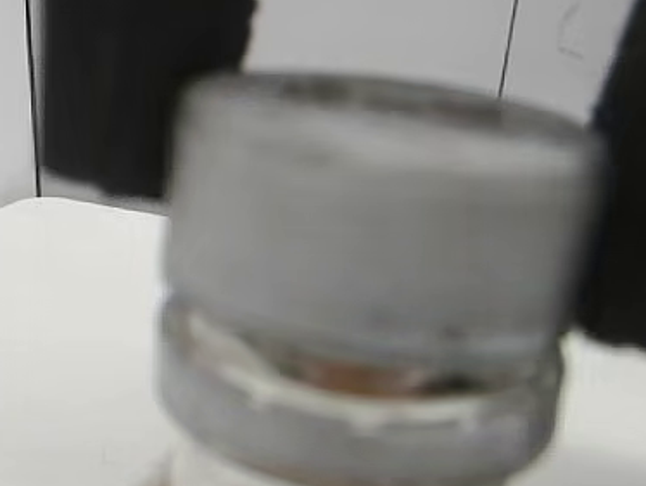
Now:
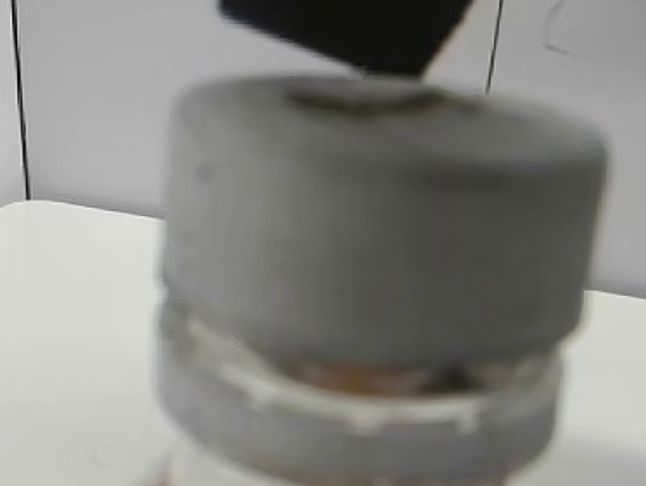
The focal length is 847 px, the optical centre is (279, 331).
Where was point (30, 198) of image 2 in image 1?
[40, 195]
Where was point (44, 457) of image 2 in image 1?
[47, 456]
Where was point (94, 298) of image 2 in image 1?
[100, 297]
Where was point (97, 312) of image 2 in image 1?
[103, 311]
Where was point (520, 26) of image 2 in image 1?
[533, 28]
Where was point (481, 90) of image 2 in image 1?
[493, 92]
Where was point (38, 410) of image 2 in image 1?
[43, 409]
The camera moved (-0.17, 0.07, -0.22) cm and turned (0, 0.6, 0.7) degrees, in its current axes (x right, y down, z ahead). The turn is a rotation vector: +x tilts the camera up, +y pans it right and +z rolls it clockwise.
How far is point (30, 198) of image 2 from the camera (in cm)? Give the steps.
In image 1: (40, 195)
Lens distortion: small
Corrected for the turn = (40, 195) rotated by (0, -0.6, -0.7) degrees = (29, 198)
Parallax in x = 29 - 30 = -1 px, too small to triangulate
Depth ~ 70.3 cm
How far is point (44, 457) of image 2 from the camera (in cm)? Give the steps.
In image 1: (47, 456)
Lens distortion: small
Corrected for the turn = (47, 456) rotated by (0, -0.6, -0.7) degrees = (39, 459)
Parallax in x = 39 - 44 = -5 px, too small to triangulate
Depth ~ 35.9 cm
